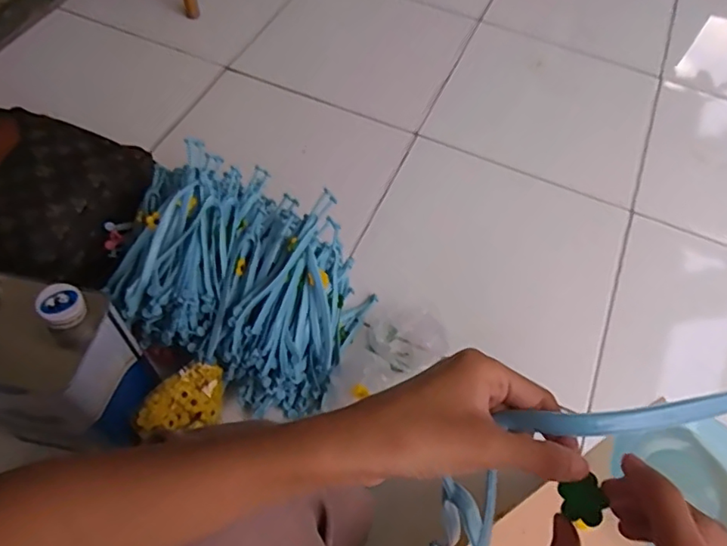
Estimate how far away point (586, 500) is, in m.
0.255
